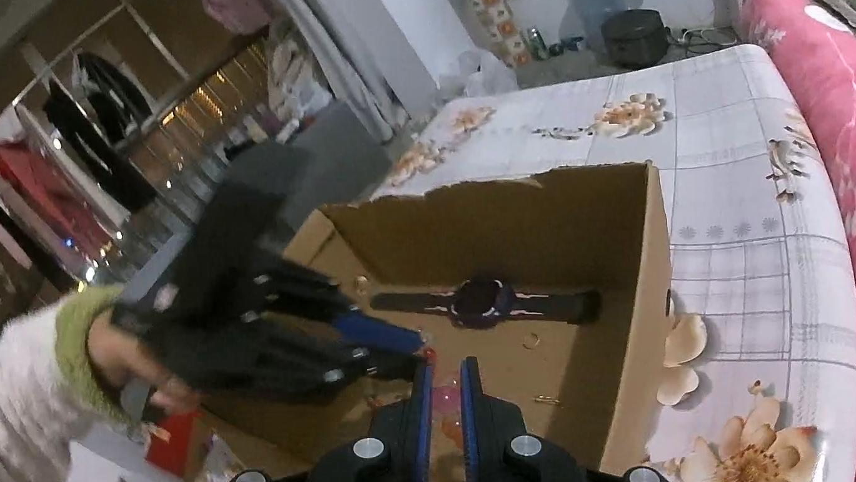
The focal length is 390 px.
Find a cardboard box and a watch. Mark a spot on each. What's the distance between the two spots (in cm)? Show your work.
Cardboard box: pixel (563, 229), depth ≈ 24.0 cm
Watch: pixel (483, 302), depth ≈ 30.7 cm
Gap across the image ≈ 6.8 cm
Depth gap = 30.7 − 24.0 = 6.7 cm
Straight-line distance = √(gap across the image² + depth gap²) = √(6.8² + 6.7²) = 9.5 cm
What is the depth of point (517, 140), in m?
0.475
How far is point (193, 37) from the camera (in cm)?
188.6
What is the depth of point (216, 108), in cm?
211.7
